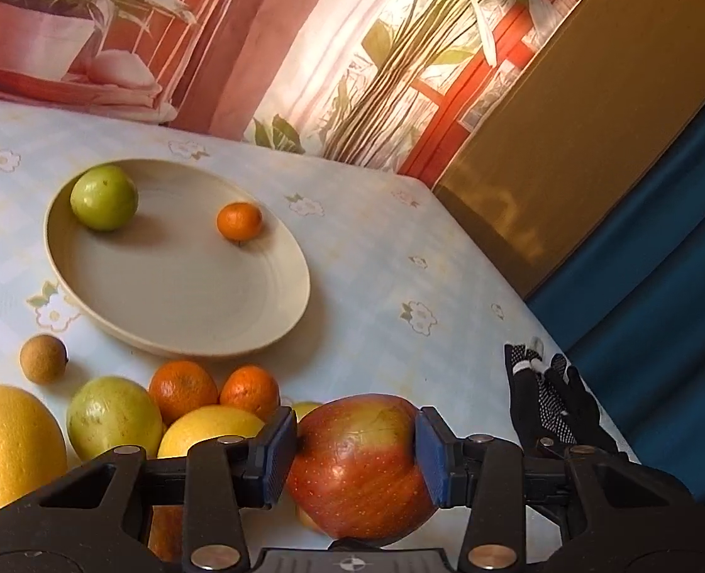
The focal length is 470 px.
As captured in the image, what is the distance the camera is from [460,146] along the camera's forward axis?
824 millimetres

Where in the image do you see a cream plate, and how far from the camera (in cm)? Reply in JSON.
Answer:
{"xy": [187, 283], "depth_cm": 30.9}

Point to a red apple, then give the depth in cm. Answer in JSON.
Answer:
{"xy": [360, 467], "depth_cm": 14.2}

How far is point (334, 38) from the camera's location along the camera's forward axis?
582 mm

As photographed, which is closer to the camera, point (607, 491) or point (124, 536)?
point (124, 536)

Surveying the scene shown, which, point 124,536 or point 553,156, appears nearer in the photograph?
point 124,536

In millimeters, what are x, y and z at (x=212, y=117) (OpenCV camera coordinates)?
(-195, -238, 606)

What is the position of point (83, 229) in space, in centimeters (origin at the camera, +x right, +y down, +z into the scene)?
(-18.5, -4.1, 28.3)

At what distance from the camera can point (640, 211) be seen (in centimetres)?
74.7

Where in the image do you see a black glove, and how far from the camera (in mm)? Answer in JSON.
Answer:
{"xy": [552, 404], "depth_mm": 399}

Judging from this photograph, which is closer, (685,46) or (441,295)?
(441,295)

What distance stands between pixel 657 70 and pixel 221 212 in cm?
78.8

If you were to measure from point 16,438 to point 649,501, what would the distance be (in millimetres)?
193

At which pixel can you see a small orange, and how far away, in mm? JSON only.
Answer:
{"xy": [239, 221], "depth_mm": 353}

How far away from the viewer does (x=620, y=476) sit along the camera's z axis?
0.08 meters

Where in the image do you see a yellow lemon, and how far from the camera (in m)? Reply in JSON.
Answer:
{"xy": [8, 448], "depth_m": 0.129}

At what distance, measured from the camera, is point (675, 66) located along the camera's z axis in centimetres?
62.9

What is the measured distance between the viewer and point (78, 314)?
0.25 metres

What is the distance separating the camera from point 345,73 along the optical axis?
2.071 feet

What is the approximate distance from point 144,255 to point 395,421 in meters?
0.23

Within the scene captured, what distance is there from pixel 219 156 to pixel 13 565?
1.513ft

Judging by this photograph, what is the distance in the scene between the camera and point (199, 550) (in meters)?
0.06

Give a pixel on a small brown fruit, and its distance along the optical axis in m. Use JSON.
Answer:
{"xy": [43, 359], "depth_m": 0.193}
